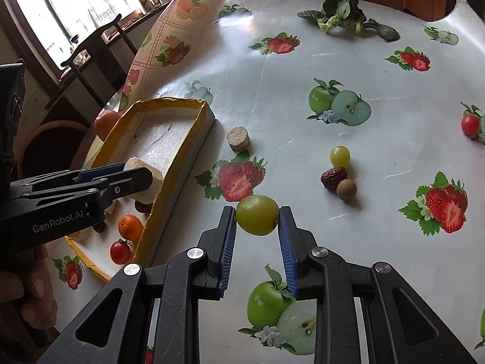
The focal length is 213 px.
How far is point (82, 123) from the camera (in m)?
1.019
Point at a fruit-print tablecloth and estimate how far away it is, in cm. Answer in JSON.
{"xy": [371, 58], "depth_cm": 29.9}
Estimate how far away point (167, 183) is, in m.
0.241
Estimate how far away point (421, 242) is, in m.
0.150
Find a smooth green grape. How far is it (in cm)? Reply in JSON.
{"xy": [258, 215], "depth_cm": 11.3}
